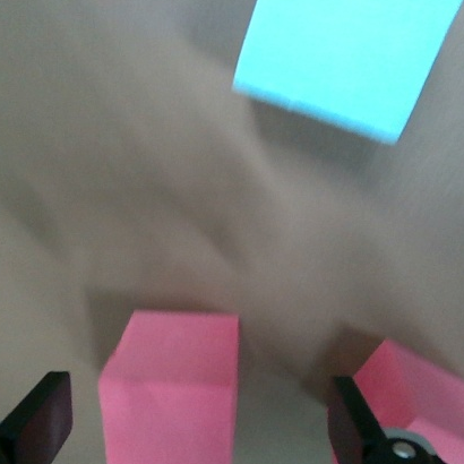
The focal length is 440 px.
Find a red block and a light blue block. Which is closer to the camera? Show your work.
Red block: at (169, 380), depth ≈ 18.5 cm
Light blue block: at (346, 32), depth ≈ 13.2 cm
Depths: 13.2 < 18.5
Closer to the camera: light blue block
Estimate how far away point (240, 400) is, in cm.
26.0
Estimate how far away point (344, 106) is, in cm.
14.0
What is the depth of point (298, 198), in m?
0.213
